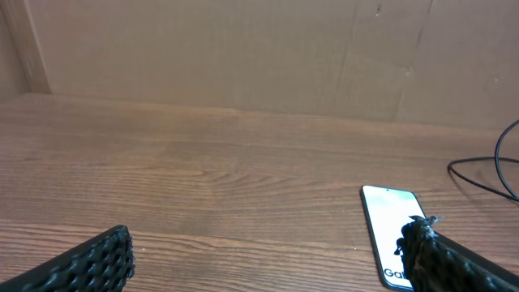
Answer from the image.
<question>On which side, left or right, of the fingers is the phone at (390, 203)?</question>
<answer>right</answer>
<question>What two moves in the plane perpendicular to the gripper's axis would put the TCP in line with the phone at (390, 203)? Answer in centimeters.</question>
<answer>right: 17.7 cm and down: 15.5 cm</answer>
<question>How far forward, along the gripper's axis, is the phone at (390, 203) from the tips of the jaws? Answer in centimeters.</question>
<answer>21.6 cm</answer>
